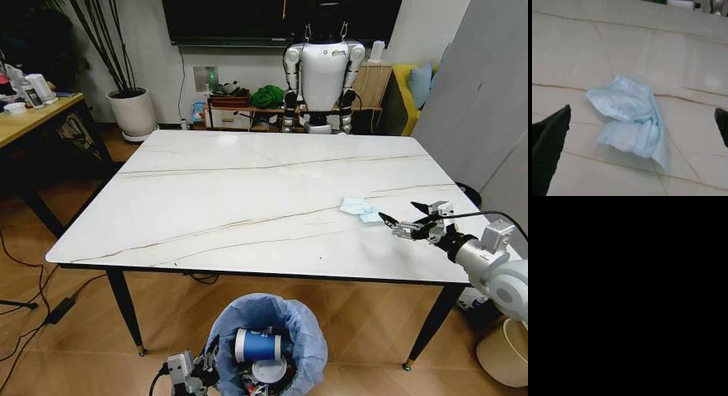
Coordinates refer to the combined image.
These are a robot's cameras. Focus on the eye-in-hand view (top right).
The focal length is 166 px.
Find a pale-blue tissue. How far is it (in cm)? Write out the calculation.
Location: (632, 120)
Edge pixels: (599, 135), (661, 118)
Size in pixels = sqrt((661 - 599)^2 + (135 - 118)^2) = 64 px
Physical size: about 8.8 cm
Distance from the camera = focal length * physical size / size in pixels = 166 * 8.8 / 64 = 22.8 cm
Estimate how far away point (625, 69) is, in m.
0.347
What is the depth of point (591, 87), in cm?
30.2
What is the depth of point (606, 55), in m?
0.386
